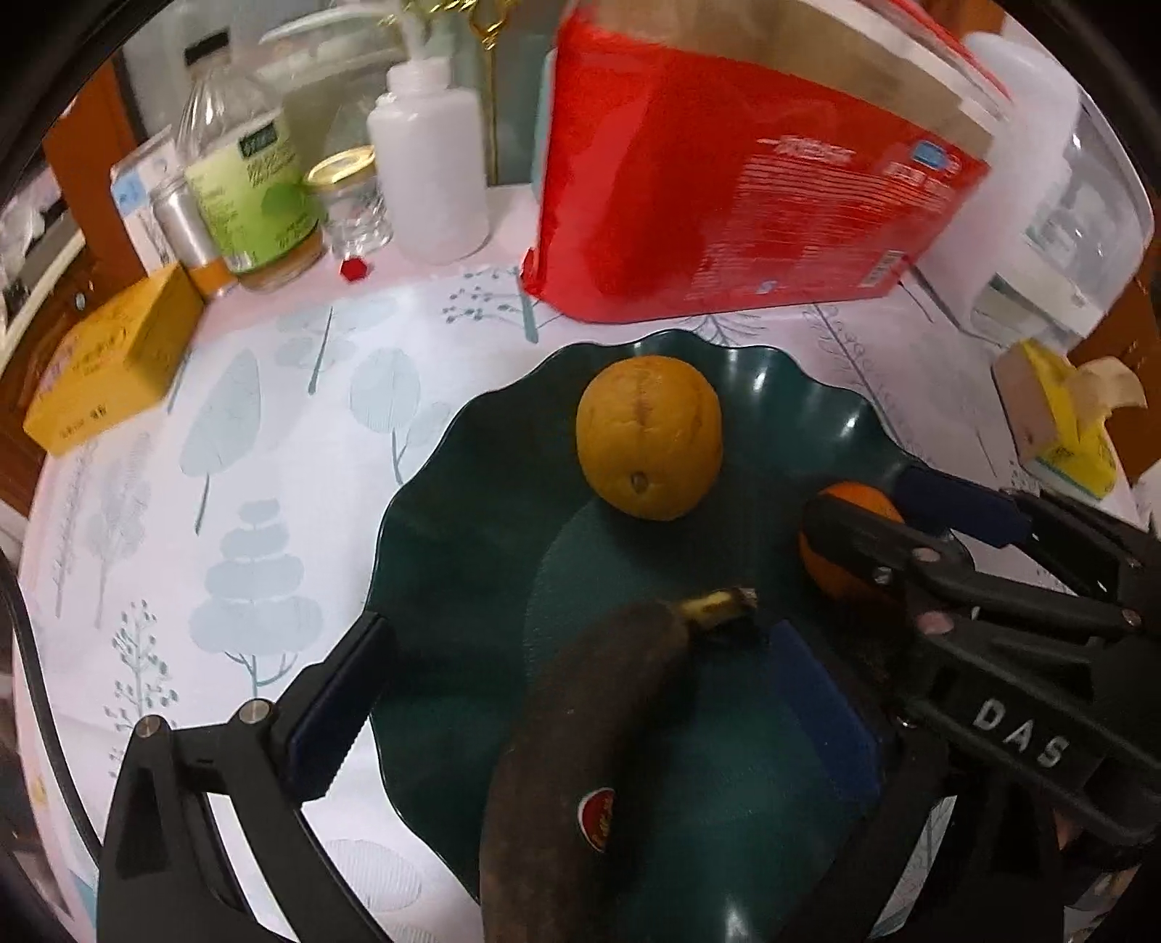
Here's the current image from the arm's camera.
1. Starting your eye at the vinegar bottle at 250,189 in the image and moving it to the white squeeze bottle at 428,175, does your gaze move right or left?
right
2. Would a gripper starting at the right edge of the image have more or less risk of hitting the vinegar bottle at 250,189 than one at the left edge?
less
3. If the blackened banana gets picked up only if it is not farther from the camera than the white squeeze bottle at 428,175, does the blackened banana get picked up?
yes
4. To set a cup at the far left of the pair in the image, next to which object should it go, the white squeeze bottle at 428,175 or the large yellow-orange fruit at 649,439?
the white squeeze bottle
